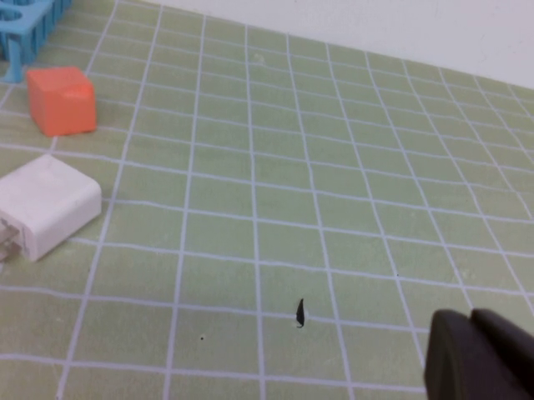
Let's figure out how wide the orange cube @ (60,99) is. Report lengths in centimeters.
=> 5.0
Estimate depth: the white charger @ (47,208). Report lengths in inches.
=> 11.1
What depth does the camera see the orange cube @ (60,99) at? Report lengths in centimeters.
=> 35.4
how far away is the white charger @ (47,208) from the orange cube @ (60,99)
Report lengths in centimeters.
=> 10.7
